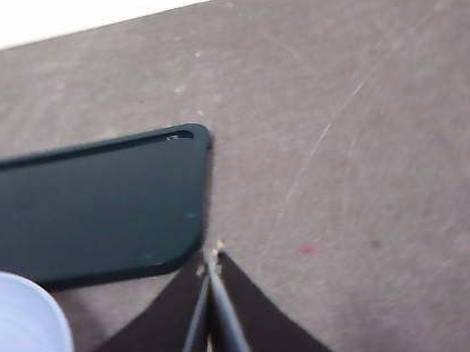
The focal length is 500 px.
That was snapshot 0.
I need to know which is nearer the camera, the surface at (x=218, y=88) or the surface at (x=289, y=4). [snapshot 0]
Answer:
The surface at (x=218, y=88).
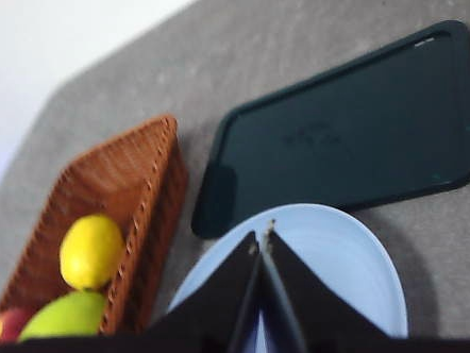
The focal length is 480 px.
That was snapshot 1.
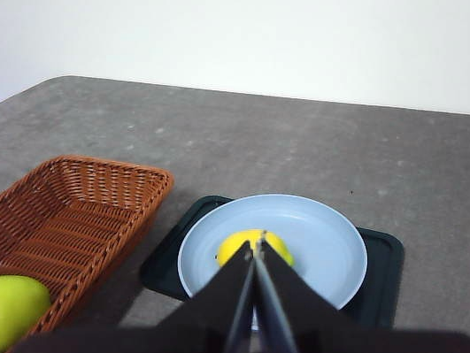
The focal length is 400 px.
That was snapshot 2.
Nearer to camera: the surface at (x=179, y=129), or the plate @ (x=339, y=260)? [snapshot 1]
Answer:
The plate @ (x=339, y=260).
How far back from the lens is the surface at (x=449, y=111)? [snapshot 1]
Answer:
340 millimetres.
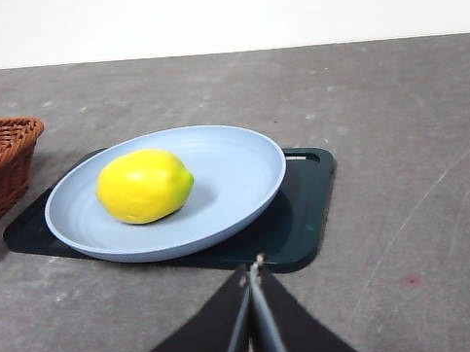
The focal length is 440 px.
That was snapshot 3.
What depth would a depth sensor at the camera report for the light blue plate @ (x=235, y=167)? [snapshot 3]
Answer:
409 millimetres.
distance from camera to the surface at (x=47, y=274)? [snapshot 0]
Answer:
316 millimetres.
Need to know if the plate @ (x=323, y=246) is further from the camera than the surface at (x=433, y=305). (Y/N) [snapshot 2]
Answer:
Y.
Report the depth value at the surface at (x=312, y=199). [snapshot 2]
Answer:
543 millimetres.
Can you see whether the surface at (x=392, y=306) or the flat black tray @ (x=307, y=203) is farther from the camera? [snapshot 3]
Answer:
The flat black tray @ (x=307, y=203).
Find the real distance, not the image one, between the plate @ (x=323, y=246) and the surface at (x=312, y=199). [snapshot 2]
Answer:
104 millimetres.
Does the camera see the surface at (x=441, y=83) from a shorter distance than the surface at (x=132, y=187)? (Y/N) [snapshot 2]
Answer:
N.
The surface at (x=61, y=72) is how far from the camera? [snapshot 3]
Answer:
827 millimetres.
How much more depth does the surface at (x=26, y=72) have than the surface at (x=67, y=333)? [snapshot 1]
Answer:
685 millimetres.
